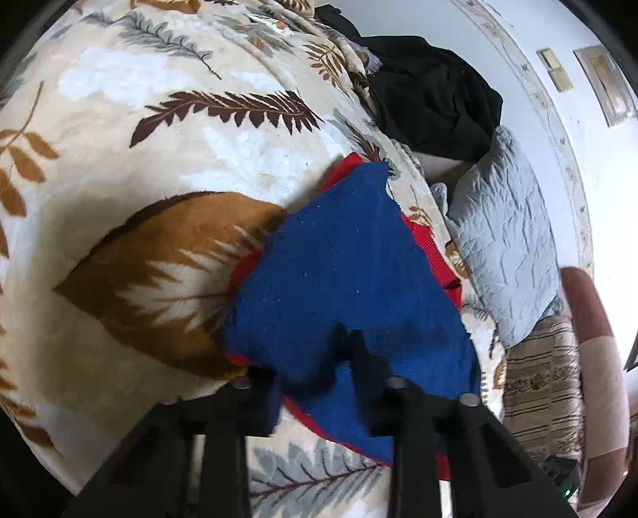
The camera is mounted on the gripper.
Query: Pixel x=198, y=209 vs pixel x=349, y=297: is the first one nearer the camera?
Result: yes
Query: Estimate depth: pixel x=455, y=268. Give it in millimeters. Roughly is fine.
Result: 462 millimetres
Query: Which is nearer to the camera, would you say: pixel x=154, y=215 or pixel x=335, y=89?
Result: pixel x=154, y=215
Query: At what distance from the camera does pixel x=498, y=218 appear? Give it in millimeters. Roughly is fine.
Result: 419 millimetres
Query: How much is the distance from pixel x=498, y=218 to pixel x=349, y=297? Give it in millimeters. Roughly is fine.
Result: 486 millimetres
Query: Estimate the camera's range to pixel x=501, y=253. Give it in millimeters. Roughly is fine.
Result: 444 millimetres
